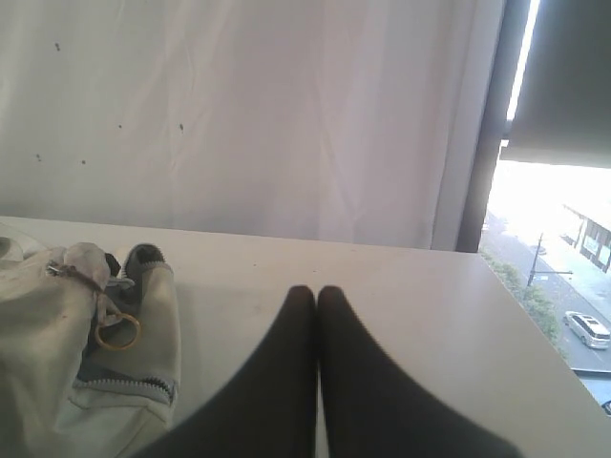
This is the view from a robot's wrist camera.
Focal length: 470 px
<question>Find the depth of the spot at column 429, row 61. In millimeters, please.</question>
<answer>736 millimeters</answer>
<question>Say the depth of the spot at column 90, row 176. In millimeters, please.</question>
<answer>777 millimeters</answer>
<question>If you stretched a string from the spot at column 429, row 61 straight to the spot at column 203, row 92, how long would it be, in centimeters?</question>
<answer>35.4 centimeters</answer>
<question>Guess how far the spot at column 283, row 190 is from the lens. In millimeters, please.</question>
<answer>790 millimeters</answer>
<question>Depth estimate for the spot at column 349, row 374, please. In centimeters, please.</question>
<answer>7.8 centimeters</answer>
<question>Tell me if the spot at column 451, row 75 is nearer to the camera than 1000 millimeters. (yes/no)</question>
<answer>yes</answer>
